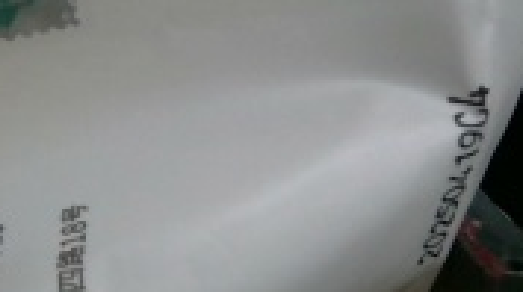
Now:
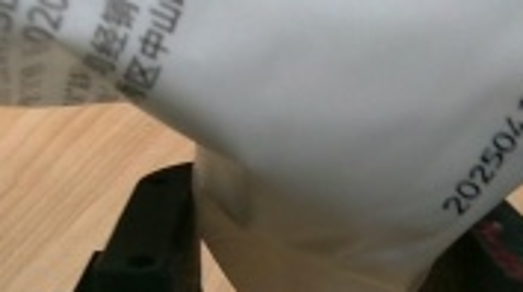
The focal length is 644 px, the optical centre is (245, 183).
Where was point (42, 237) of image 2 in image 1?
out of view
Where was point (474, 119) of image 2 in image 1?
moved
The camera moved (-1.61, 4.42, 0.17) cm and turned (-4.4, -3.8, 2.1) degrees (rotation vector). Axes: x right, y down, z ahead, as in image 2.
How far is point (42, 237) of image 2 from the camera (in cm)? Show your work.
Same point in image 1: out of view, so can't triangulate
Depth ≈ 22.4 cm
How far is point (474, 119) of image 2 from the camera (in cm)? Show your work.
Same point in image 1: it moved, so can't triangulate
Depth ≈ 6.3 cm
